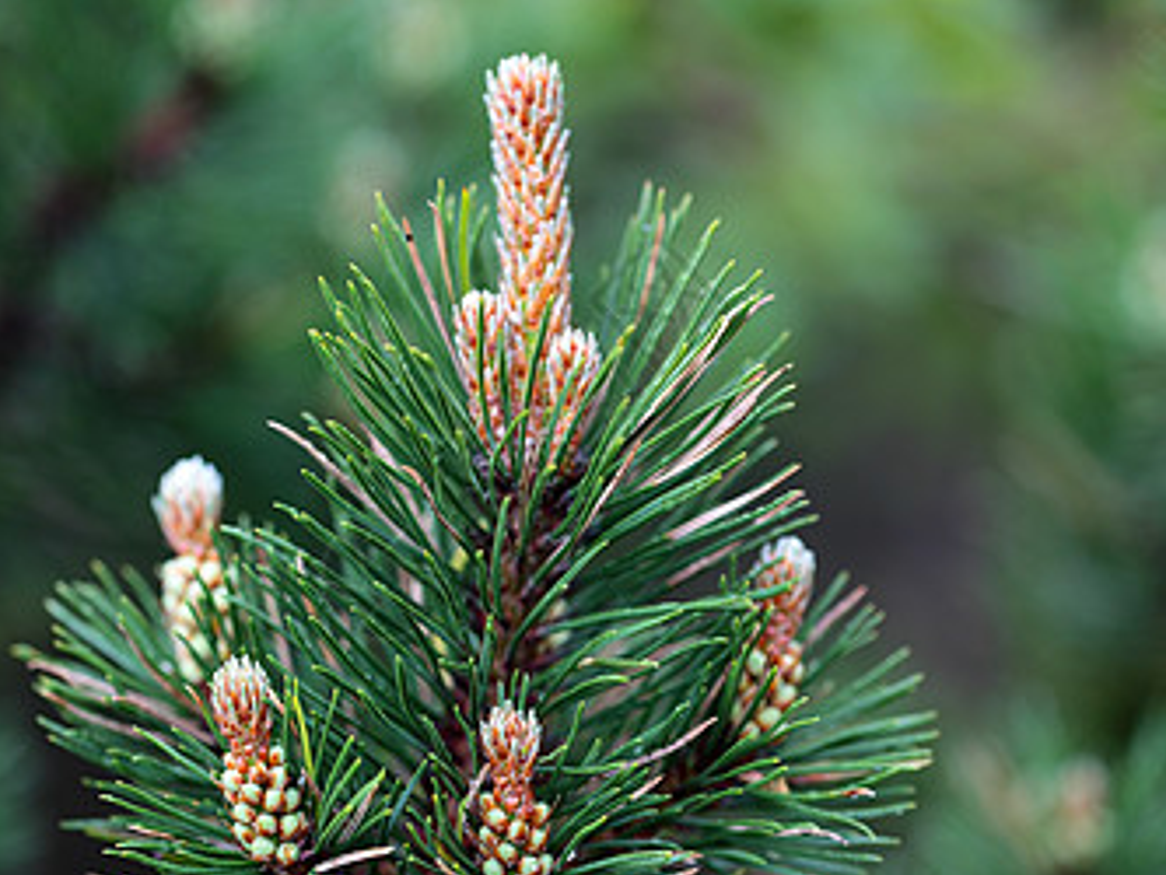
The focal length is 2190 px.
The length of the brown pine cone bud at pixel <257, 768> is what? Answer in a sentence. From one end to the other, the brown pine cone bud at pixel <257, 768> is roughly 29 mm.
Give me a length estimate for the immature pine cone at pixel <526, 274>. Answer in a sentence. A ruler laid along the immature pine cone at pixel <526, 274> would read about 55 mm.
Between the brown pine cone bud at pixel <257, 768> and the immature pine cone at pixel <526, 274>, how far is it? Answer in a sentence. A string stretched from the immature pine cone at pixel <526, 274> to the brown pine cone bud at pixel <257, 768> would measure 77 mm.
